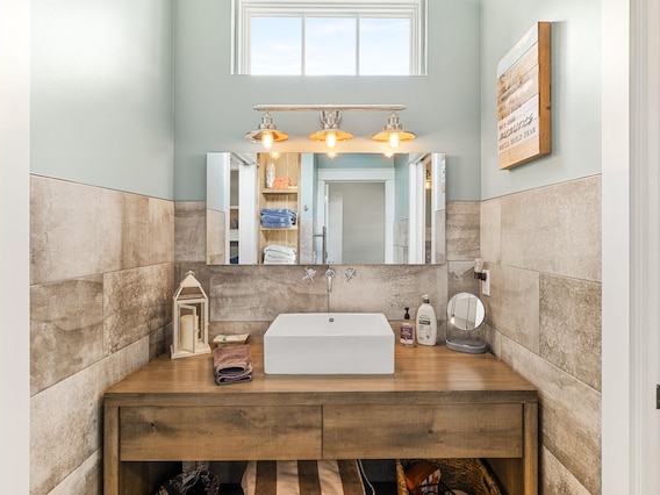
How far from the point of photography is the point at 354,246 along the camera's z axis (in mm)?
2034

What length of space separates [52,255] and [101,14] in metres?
0.81

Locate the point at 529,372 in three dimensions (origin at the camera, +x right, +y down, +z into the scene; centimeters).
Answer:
(70, 44, 145)

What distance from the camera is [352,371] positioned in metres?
1.52

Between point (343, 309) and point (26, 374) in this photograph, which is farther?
point (343, 309)

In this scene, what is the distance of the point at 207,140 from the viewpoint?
2.05 meters

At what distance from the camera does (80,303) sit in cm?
127

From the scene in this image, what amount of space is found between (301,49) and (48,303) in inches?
66.7

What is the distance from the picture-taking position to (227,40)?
2041mm

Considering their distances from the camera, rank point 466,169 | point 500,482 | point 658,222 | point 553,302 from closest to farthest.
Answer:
point 658,222 < point 553,302 < point 500,482 < point 466,169

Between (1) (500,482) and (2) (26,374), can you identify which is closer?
(2) (26,374)

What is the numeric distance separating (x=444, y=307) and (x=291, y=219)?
861mm

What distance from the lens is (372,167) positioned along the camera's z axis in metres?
2.03

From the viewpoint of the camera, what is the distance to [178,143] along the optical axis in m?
2.04

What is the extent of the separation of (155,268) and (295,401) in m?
0.87

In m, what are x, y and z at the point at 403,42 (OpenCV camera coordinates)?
(0.38, -1.06, 2.16)

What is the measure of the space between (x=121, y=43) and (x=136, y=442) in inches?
54.3

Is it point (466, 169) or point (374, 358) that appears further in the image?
point (466, 169)

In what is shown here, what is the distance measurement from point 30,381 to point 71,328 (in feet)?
0.67

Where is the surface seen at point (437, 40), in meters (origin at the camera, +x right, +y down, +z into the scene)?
(0.53, -1.02, 2.03)

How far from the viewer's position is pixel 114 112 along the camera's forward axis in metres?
1.46

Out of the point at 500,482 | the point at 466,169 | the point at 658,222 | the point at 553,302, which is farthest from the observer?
the point at 466,169

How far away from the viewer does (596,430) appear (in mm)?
1071
